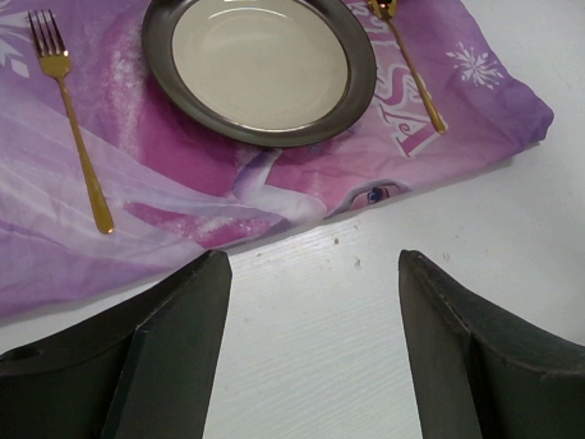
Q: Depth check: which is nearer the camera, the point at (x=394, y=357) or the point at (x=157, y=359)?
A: The point at (x=157, y=359), by the look of it.
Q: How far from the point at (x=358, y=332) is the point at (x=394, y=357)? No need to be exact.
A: 36 mm
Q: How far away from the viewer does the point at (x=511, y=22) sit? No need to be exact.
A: Somewhere near 624 mm.
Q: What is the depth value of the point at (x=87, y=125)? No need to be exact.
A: Estimated at 425 mm.
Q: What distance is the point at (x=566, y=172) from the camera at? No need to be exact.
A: 541 mm or so.
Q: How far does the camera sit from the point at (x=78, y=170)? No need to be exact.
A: Somewhere near 409 mm.
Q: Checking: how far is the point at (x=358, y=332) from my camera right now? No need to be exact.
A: About 414 mm from the camera.
